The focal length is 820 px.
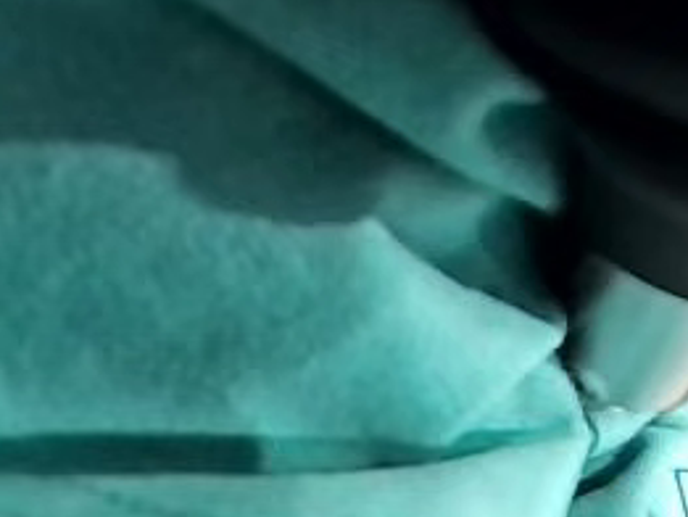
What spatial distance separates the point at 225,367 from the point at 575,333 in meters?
0.04

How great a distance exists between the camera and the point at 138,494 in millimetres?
74

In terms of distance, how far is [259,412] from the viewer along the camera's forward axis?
0.08 m

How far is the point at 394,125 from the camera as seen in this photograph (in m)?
0.07

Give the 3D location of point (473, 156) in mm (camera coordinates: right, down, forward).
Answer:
(11, -9, 73)

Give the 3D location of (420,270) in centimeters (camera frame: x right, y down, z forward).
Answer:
(0.7, 0.1, 7.6)

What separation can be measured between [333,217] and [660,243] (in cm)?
3.2

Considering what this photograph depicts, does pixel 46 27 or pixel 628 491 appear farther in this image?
pixel 628 491

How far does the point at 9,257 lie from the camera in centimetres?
6.9

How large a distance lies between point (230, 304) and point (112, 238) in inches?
0.47

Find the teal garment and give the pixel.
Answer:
[90,404]

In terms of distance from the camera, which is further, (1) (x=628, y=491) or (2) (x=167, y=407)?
(1) (x=628, y=491)

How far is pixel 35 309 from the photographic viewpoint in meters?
0.07

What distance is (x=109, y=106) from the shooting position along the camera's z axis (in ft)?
0.24

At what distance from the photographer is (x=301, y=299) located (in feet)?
0.24

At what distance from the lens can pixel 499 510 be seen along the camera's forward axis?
0.275 ft
